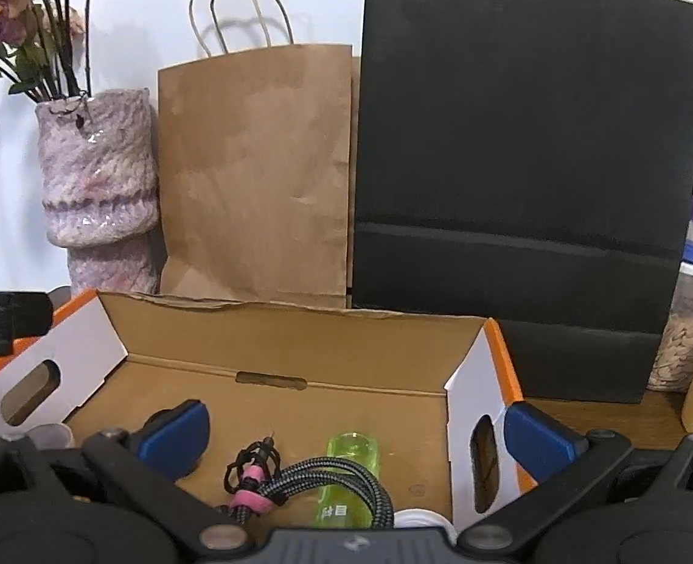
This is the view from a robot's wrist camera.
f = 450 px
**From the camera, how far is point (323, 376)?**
Around 34.9 cm.

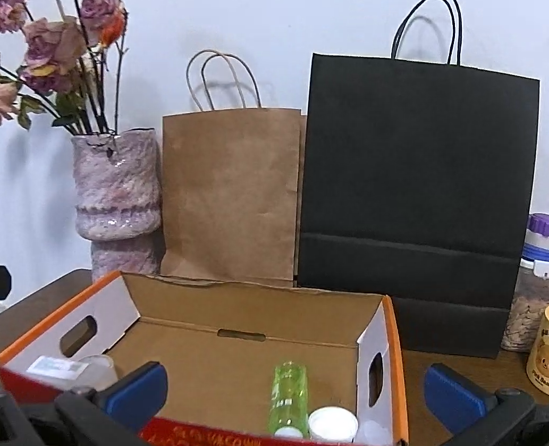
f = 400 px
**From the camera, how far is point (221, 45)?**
Around 53.5 cm.

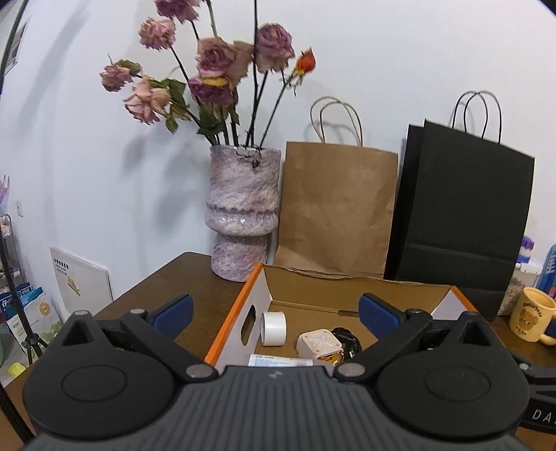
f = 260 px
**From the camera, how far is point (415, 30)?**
Around 35.8 cm.

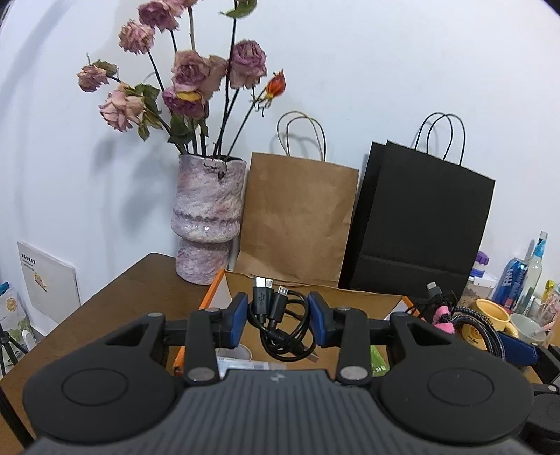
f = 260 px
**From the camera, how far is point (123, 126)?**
Around 31.5 cm.

